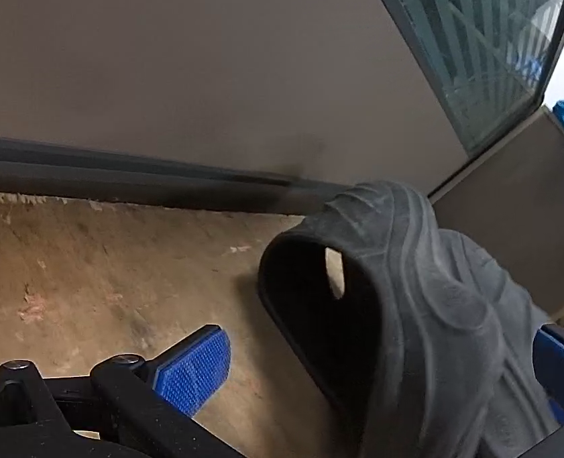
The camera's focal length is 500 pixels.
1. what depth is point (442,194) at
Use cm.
approx. 112 cm
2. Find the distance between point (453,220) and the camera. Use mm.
approx. 1111 mm
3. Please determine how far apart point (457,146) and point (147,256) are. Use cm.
approx. 73 cm
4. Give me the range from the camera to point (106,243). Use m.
approx. 0.22 m
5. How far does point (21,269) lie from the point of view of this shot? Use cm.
approx. 17 cm
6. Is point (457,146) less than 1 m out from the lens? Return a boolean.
true
